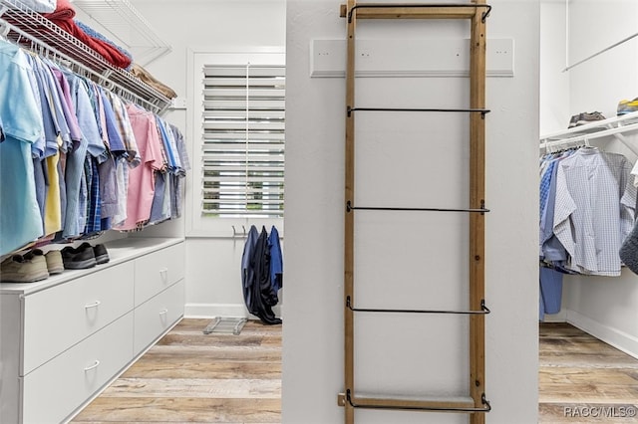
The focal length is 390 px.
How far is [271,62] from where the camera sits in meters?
3.25

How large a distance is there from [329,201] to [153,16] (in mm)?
2927

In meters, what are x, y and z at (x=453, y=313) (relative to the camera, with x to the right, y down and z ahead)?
(0.42, 0.32, 1.22)

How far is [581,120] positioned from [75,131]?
10.1 feet

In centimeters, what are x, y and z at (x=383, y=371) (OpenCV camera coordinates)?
(22, 54, 131)

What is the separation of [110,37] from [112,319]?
236cm

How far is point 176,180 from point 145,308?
1027 millimetres

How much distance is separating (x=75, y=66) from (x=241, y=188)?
4.74 feet

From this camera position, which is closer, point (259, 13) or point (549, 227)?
point (549, 227)

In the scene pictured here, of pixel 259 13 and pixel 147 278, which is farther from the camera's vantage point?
pixel 259 13

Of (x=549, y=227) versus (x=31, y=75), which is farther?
(x=549, y=227)

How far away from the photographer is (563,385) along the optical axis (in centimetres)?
209

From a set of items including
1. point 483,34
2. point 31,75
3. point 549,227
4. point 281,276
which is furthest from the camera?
point 281,276

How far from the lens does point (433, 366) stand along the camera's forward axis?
1.30 meters

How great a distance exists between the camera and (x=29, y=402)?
149cm

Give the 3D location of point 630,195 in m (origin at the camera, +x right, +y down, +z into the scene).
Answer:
(1.91, -0.10, 2.38)

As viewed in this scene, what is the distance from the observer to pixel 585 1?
3.03 meters

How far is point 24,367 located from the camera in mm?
1468

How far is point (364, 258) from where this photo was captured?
1309 mm

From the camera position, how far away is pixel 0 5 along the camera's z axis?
58.1 inches

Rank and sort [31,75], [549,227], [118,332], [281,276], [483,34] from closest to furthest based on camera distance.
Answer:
1. [483,34]
2. [31,75]
3. [118,332]
4. [549,227]
5. [281,276]

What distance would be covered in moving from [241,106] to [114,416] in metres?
2.37

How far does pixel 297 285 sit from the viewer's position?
1318 millimetres
